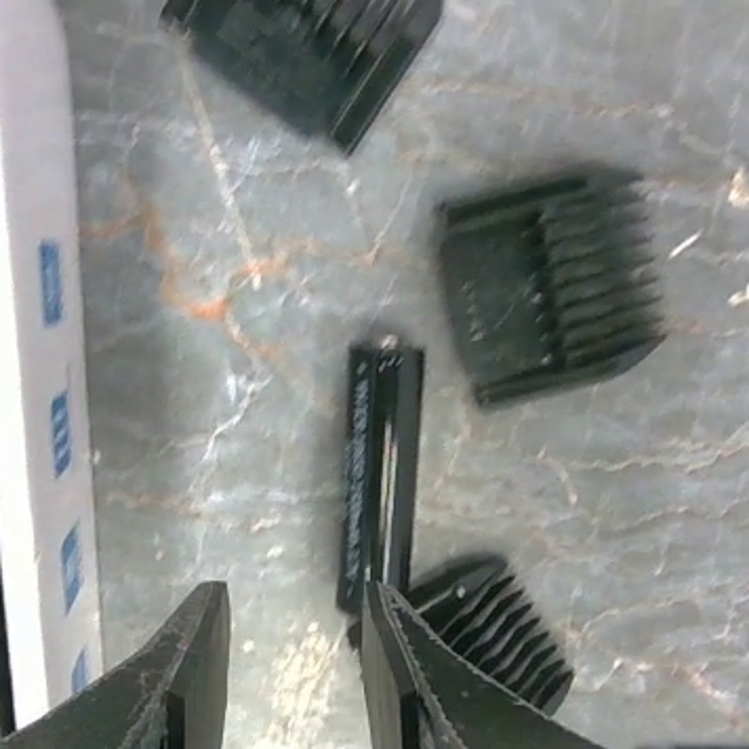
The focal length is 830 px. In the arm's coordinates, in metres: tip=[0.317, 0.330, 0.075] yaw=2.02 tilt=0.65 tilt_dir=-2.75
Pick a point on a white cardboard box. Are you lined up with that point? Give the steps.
White cardboard box: at (5, 26)
Where the gripper would land, going straight down: (288, 516)
Error right in the image ≈ -0.047 m
Error up in the image ≈ 0.097 m
Image right, in the arm's axes = (cos(yaw), sin(yaw)) = (cos(2.02), sin(2.02)) = (-0.434, 0.901)
Image up, in the arm's axes = (-sin(yaw), cos(yaw)) = (-0.901, -0.434)
Move = error right × image right + error up × image up = -0.047 × (-0.434, 0.901) + 0.097 × (-0.901, -0.434) = (-0.067, -0.084) m
New position = tip + move = (0.317, 0.330) + (-0.067, -0.084) = (0.250, 0.246) m
Length of the move = √((-0.067)² + (-0.084)²) = 0.107 m
Lined up (within 0.02 m)? 0.107 ≥ 0.02, so no
